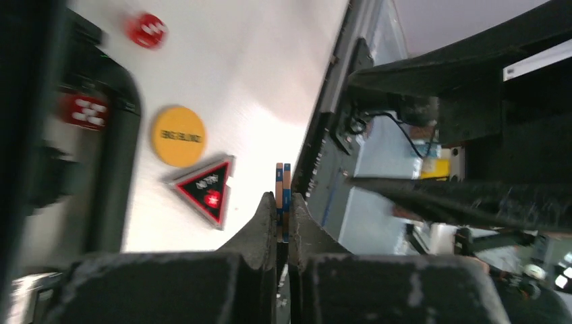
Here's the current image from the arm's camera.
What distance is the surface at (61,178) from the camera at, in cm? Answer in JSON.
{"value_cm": 14.1}
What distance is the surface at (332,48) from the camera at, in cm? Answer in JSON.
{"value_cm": 43.5}
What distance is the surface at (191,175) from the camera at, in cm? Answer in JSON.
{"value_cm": 23.7}
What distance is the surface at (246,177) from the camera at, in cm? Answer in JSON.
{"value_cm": 29.8}
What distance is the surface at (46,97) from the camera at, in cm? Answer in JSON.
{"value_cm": 12.4}
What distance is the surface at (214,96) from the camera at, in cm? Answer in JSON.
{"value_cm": 26.0}
